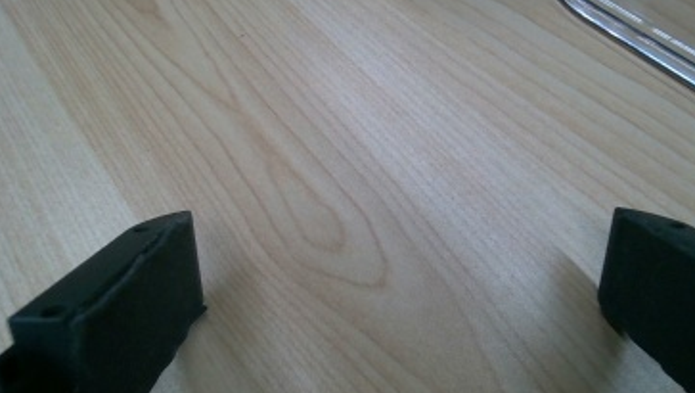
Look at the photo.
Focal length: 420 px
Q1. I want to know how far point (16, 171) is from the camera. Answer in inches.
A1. about 4.5 in

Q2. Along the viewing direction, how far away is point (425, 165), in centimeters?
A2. about 11.1 cm

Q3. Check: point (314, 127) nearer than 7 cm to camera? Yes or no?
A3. no

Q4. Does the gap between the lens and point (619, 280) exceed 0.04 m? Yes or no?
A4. yes

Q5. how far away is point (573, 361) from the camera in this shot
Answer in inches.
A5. about 3.5 in

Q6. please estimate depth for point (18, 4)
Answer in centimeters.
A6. about 14.3 cm

